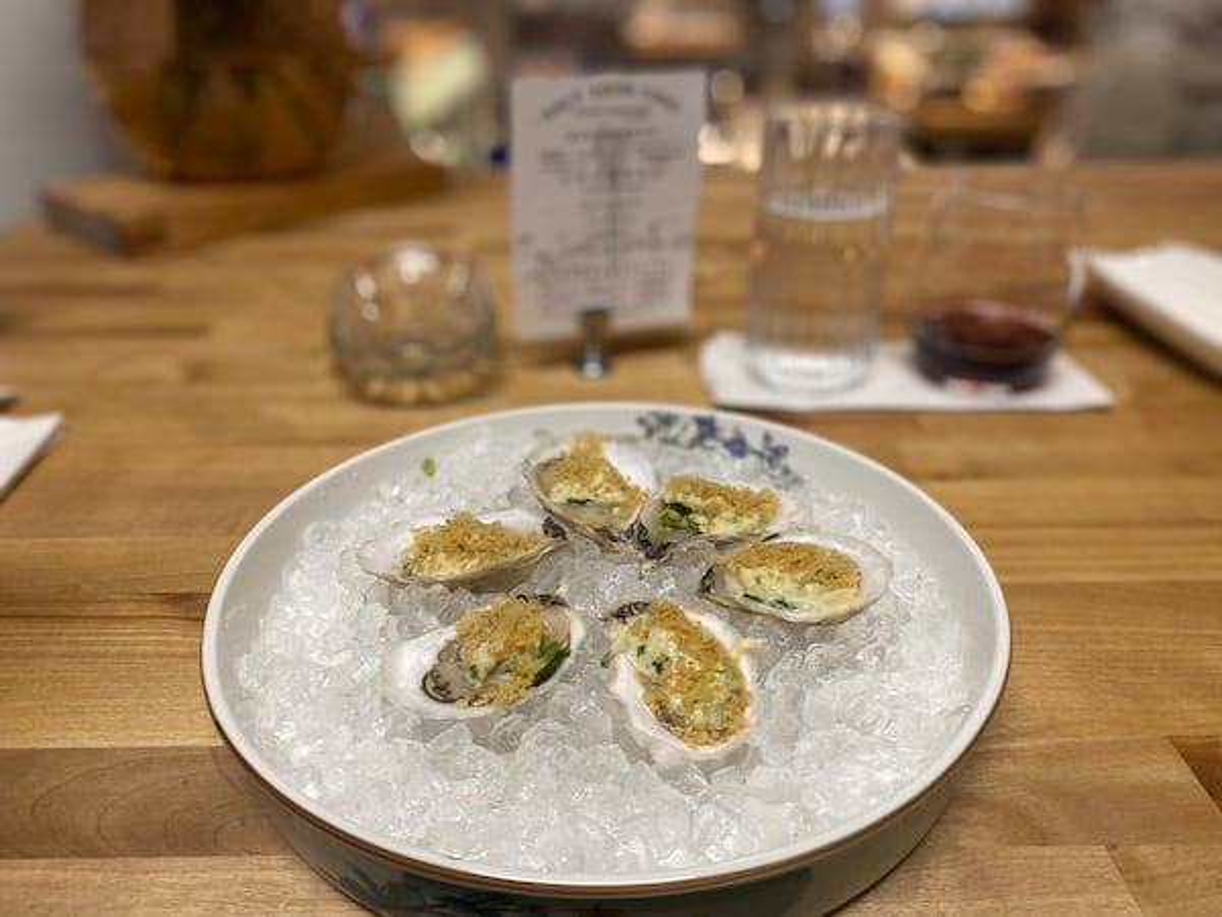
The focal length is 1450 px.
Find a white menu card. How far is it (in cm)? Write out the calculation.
Pixel: (603, 198)
Opposite edges: (573, 335), (622, 74)
Apparent size = √((622 − 573)² + (335 − 74)²) = 266 px
True size ≈ 12.9 cm
Depth = focal length × true size ÷ apparent size = 1450 × 12.9 ÷ 266 = 70.3 cm
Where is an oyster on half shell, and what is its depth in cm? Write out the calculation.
Pixel: (463, 549)
Opposite edges: (357, 559), (565, 541)
Apparent size = √((565 − 357)² + (559 − 541)²) = 209 px
True size ≈ 7.5 cm
Depth = focal length × true size ÷ apparent size = 1450 × 7.5 ÷ 209 = 52.0 cm
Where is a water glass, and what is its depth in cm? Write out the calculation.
Pixel: (819, 243)
Opposite edges: (803, 392), (838, 100)
Apparent size = √((838 − 803)² + (392 − 100)²) = 294 px
True size ≈ 14.0 cm
Depth = focal length × true size ÷ apparent size = 1450 × 14.0 ÷ 294 = 69.0 cm
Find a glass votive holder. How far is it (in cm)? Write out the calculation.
Pixel: (414, 327)
Opposite edges: (328, 320), (495, 331)
Apparent size = √((495 − 328)² + (331 − 320)²) = 167 px
True size ≈ 8.3 cm
Depth = focal length × true size ÷ apparent size = 1450 × 8.3 ÷ 167 = 72.1 cm
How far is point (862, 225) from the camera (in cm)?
68.5
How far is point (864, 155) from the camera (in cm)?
67.9
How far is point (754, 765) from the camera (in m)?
0.465
